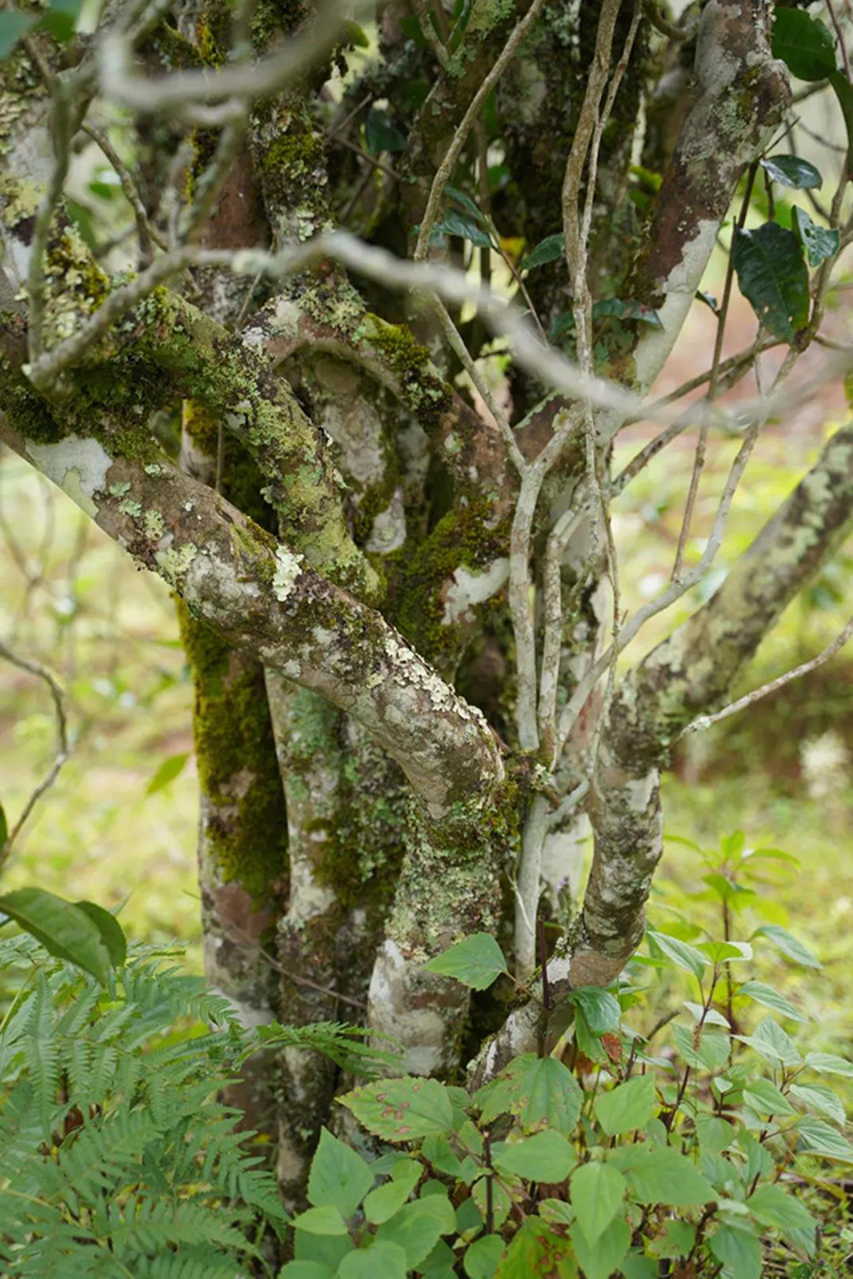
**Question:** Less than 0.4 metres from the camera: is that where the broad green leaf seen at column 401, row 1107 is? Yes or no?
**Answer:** No.

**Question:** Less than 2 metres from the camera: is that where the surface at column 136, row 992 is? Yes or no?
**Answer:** Yes.

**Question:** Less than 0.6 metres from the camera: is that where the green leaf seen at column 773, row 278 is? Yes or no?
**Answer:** No.

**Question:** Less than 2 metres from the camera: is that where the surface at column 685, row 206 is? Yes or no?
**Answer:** Yes.

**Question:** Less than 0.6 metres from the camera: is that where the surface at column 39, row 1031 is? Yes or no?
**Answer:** No.

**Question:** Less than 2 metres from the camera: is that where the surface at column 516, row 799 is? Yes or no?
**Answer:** Yes.

